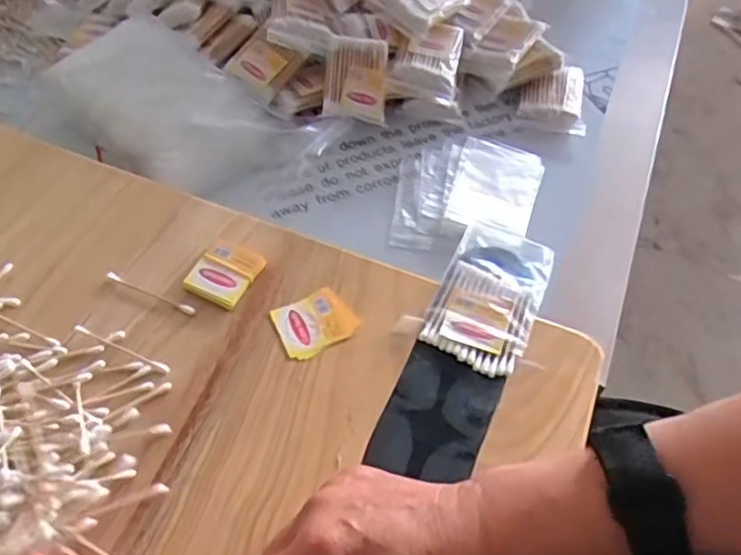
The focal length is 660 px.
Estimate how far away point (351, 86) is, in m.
0.625
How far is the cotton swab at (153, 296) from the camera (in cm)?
46.2
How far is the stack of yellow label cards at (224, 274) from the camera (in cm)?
47.1
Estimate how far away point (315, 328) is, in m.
0.446
